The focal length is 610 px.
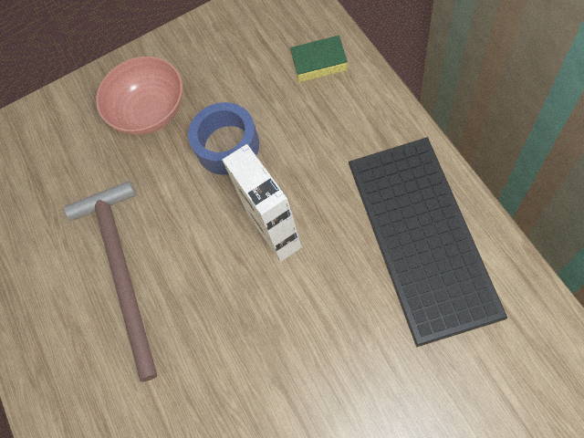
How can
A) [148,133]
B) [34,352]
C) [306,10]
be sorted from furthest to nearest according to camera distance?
1. [306,10]
2. [148,133]
3. [34,352]

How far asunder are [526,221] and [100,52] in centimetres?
156.6

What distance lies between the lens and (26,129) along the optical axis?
105.8 cm

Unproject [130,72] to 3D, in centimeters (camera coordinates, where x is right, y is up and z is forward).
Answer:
(-27.6, 25.1, 103.9)

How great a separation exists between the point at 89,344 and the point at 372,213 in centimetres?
46.2

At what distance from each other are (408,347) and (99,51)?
1.795 metres

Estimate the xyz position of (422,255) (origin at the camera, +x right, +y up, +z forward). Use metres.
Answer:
(0.188, -0.052, 0.869)

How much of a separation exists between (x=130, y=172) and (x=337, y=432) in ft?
1.721

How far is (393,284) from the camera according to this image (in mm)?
864

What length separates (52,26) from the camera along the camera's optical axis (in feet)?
7.468

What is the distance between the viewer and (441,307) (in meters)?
0.836

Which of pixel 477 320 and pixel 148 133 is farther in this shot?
pixel 148 133

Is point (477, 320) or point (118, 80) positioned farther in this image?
point (118, 80)

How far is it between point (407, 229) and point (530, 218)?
0.876m

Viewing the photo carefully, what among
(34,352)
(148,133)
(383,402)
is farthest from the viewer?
(148,133)

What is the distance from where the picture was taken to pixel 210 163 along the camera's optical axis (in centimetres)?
94.8

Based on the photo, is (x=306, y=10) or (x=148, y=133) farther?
(x=306, y=10)

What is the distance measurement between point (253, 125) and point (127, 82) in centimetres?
25.8

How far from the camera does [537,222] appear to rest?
1600mm

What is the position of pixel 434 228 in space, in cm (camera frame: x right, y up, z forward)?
(20.9, -1.4, 88.5)

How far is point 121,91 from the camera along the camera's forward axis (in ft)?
3.419

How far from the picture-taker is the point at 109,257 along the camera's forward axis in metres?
0.918

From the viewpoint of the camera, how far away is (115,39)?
2216mm
